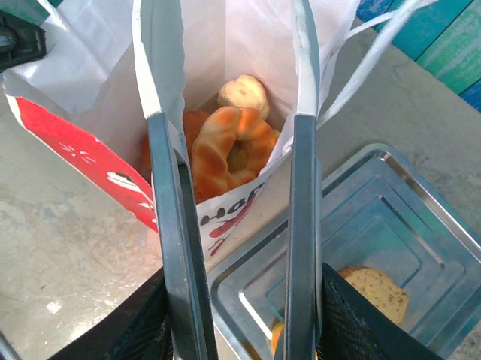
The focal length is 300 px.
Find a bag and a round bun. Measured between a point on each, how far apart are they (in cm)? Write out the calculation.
Bag: at (71, 131), depth ≈ 14.5 cm
Round bun: at (244, 93), depth ≈ 33.5 cm
Difference across the image ≈ 11.5 cm
Depth difference = 33.5 − 14.5 = 19.0 cm
Distance = √(difference across the image² + depth difference²) = √(11.5² + 19.0²) = 22.2 cm
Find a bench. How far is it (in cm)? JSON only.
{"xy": [61, 256], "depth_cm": 36.5}
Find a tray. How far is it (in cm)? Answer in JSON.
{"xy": [421, 226], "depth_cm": 41.3}
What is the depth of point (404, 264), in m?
0.39
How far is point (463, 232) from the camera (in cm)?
40.9
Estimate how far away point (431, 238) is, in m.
0.41
